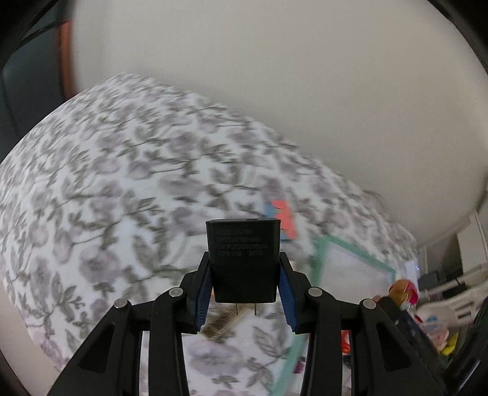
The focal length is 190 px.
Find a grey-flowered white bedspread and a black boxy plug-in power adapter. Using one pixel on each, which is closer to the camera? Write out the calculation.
Grey-flowered white bedspread: at (110, 190), depth ≈ 25.7 cm
Black boxy plug-in power adapter: at (243, 248), depth ≈ 10.2 cm
Comparison: 10.2 < 25.7
Answer: black boxy plug-in power adapter
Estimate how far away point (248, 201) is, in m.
0.32
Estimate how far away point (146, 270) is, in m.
0.22
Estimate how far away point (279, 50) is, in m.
0.32
